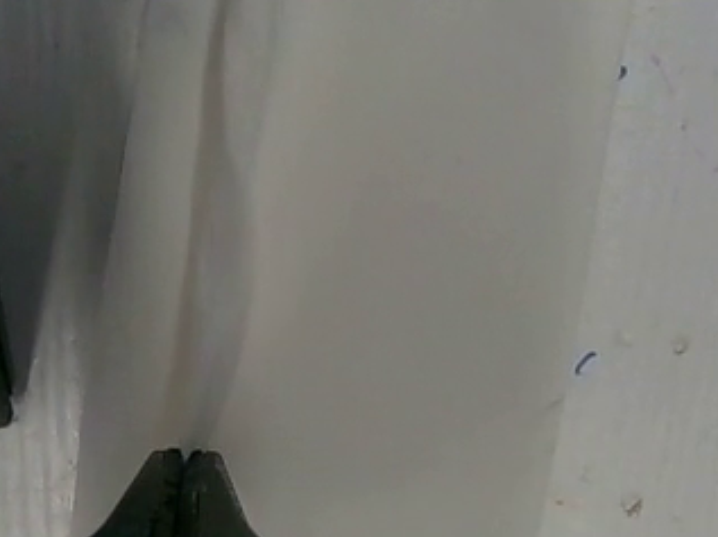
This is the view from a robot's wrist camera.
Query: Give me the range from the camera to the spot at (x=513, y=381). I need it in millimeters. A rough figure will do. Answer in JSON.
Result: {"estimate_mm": 168}
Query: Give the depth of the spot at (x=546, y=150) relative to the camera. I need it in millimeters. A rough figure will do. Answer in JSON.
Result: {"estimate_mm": 162}
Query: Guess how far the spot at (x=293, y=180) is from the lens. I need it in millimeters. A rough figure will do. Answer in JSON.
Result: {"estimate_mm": 155}
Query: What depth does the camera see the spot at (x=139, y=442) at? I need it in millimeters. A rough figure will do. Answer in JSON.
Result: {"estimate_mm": 158}
